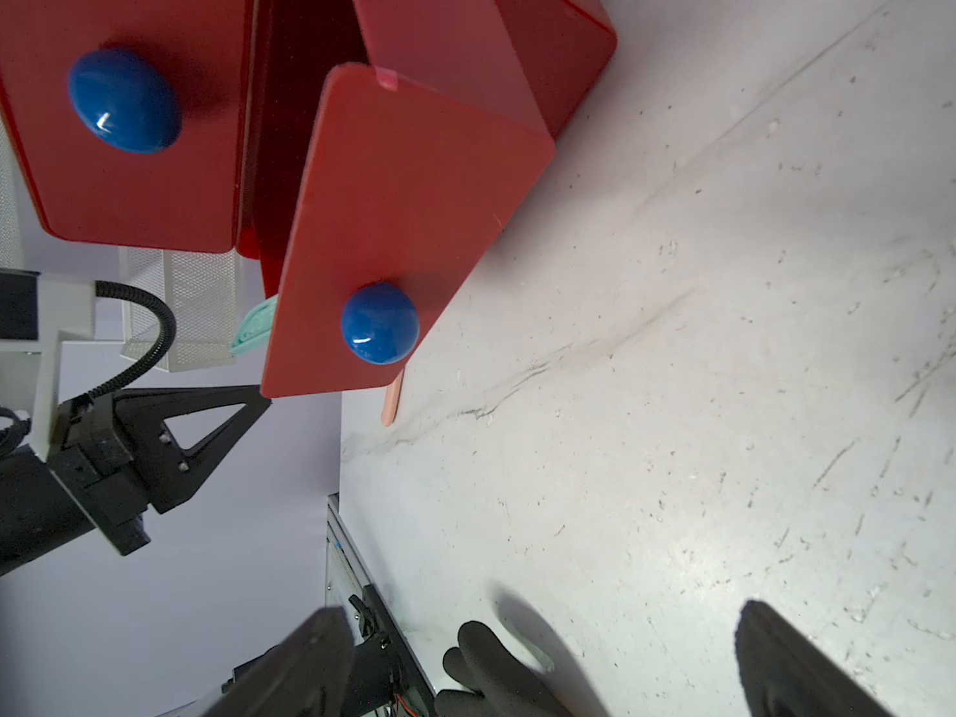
- What planar nudge makes the fingers point straight at the blue knob at (122, 98)? Use a full sentence.
- Centering the claw on the blue knob at (122, 98) means moving it 14.2 centimeters to the left and 10.1 centimeters up.
- How much further along its pointing direction must the tool tip go to reach the level of the blue knob at (122, 98)? Use a full sentence.
- Only counting the approach direction, the blue knob at (122, 98) is forward of the fingertip plane by 10.8 centimeters.
